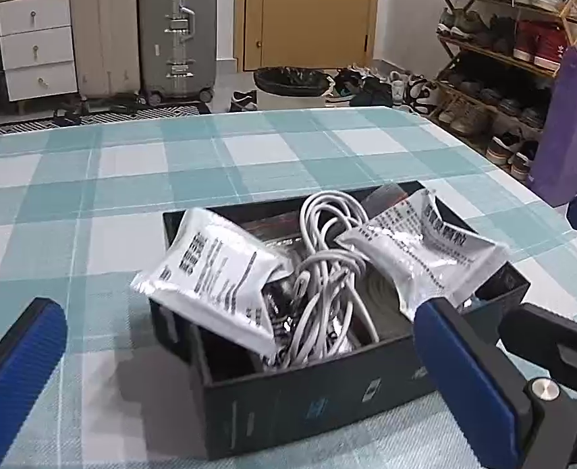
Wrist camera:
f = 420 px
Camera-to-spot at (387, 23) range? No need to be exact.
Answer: ~8 feet
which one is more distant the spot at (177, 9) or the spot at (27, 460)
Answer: the spot at (177, 9)
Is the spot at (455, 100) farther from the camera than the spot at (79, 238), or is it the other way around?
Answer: the spot at (455, 100)
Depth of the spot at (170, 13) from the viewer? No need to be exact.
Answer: ~5 feet
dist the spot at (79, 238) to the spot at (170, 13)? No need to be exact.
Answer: ~5 feet
